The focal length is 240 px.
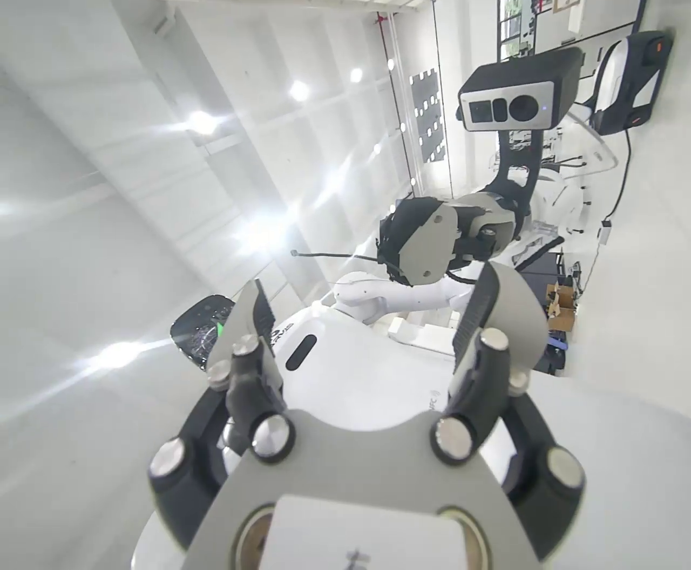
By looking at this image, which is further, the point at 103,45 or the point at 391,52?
the point at 391,52

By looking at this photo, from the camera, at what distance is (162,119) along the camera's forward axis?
225.3 centimetres

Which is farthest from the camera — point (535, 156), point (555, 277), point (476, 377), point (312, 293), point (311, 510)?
point (312, 293)

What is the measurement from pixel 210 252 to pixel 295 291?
159.0 centimetres

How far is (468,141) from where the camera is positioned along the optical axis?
20.325ft

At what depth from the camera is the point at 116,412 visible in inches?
88.43

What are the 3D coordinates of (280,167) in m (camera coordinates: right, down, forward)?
(-1.311, -1.520, 3.663)

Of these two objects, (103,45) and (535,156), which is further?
(103,45)

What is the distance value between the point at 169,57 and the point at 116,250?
2.240m

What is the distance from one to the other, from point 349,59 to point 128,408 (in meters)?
6.696

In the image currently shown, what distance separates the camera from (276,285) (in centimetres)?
374.5

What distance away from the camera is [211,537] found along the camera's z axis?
49mm

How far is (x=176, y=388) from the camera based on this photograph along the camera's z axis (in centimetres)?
271.4

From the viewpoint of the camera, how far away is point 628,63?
47.17 inches

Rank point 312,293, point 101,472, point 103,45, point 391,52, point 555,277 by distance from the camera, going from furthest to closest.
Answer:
point 391,52 > point 312,293 > point 555,277 > point 101,472 > point 103,45

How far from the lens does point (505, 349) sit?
0.079m

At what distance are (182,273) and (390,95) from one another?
6317 millimetres

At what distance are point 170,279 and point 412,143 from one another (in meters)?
6.548

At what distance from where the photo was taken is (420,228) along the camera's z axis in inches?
7.28

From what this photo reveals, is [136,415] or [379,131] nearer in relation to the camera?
[136,415]

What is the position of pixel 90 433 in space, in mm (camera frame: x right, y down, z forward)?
(-2381, 1442, 2067)

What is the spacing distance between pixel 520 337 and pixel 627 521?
0.267 metres

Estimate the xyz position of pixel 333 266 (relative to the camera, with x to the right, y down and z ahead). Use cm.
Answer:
(-66.0, 0.8, 486.5)
